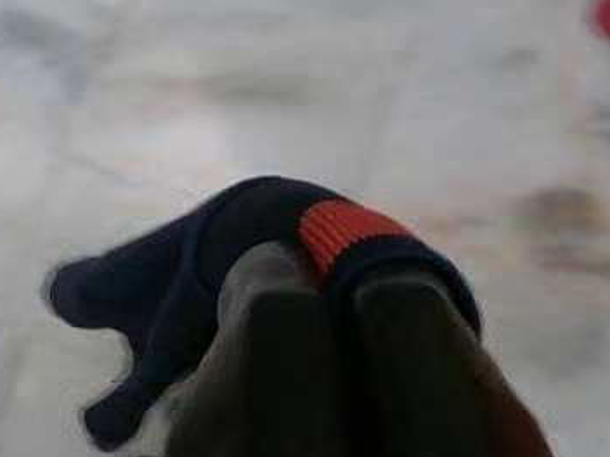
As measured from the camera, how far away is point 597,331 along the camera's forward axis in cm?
76.6

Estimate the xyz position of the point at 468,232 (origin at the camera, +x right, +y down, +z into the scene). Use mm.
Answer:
(175, 7, 779)

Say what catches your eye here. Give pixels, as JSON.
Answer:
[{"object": "red band", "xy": [349, 238]}]

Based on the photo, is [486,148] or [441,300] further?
[486,148]

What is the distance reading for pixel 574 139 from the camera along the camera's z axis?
833mm

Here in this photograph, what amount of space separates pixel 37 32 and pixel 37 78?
6.1cm

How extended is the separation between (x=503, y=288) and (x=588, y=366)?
0.12 metres

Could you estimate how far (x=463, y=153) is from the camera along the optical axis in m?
0.80

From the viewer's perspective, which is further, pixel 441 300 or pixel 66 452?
pixel 66 452

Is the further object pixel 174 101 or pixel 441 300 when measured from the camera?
pixel 174 101

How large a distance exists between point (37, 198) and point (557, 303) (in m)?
0.56

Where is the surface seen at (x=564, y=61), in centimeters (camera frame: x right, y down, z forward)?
(29.3, -18.8, 85.4)

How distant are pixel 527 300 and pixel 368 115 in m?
0.26

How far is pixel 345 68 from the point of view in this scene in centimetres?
81.5

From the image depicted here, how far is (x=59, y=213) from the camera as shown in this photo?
70.8cm

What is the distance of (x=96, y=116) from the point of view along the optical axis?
2.472ft

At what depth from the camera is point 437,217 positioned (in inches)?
30.46

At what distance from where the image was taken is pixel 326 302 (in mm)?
73
